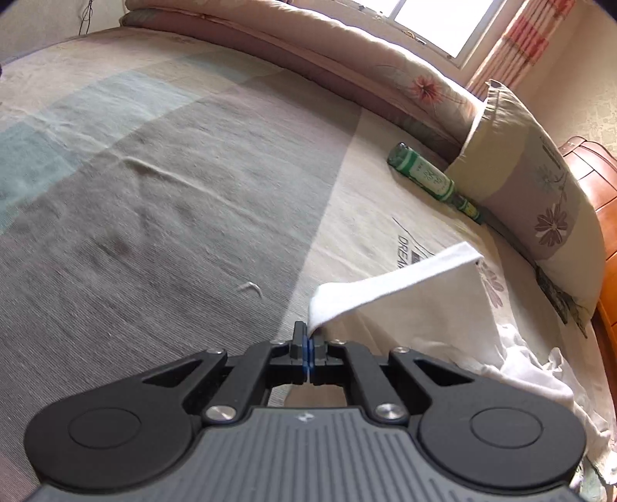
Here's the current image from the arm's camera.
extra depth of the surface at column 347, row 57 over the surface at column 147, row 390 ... 53.2 cm
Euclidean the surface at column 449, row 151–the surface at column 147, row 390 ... 85.7 cm
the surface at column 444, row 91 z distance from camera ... 58.1 cm
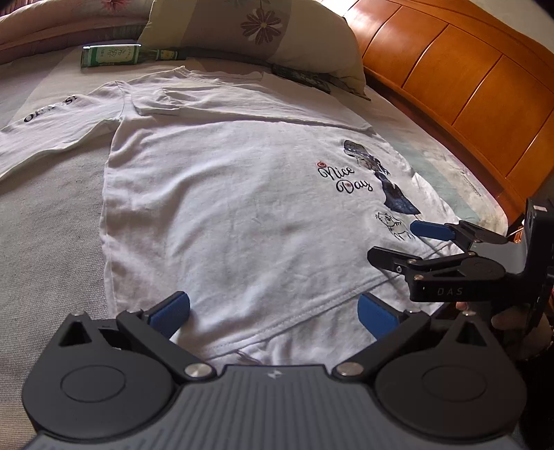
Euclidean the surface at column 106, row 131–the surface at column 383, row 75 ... 105.2 cm
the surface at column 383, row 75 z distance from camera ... 85.8 cm
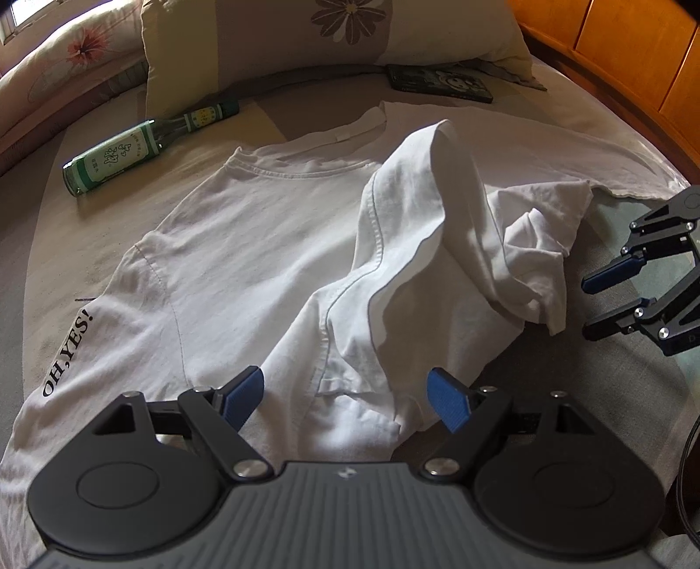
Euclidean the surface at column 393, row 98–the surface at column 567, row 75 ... 60.1 cm
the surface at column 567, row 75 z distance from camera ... 53.8 cm
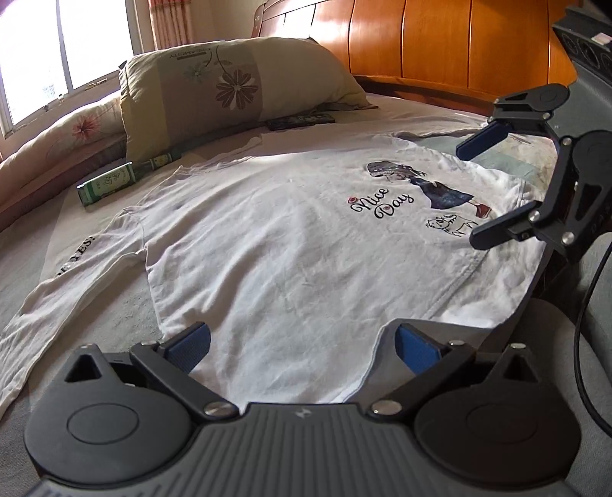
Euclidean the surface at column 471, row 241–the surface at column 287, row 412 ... 15.1 cm
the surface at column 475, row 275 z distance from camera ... 21.7 cm
